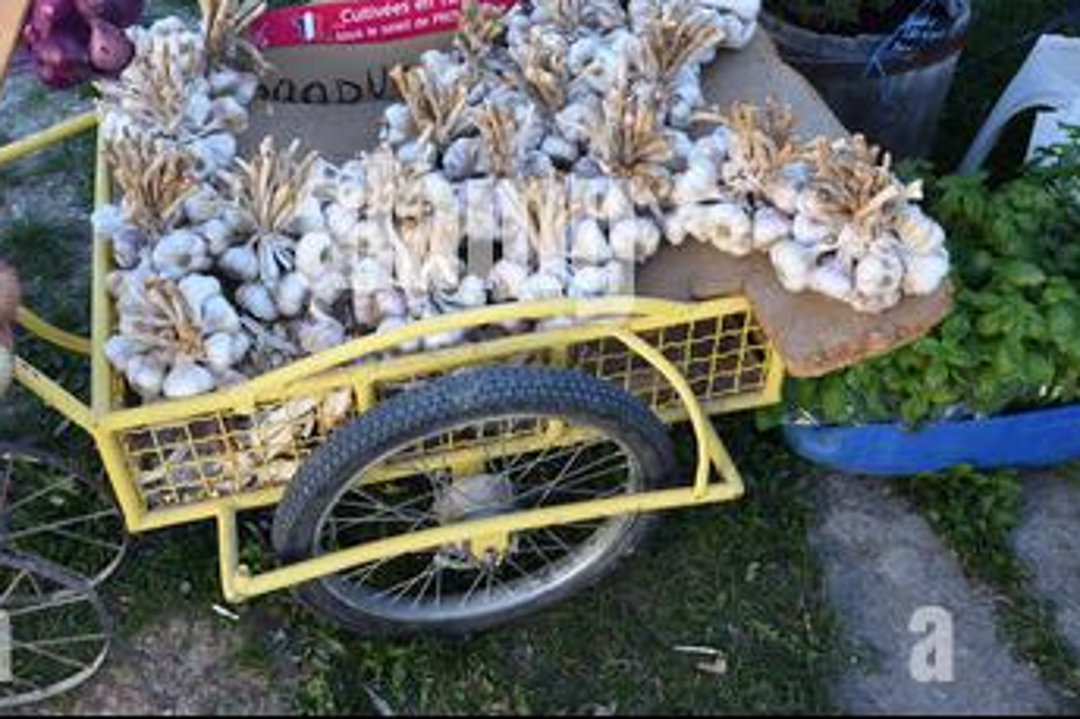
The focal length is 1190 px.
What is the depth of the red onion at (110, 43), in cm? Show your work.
Edges: (106, 21), (106, 74)
True size ≈ 12.1 cm
Size in the image = 74 − 21 = 53 px
Depth = focal length × true size / size in the image = 1190 × 12.1 / 53 = 271.7 cm
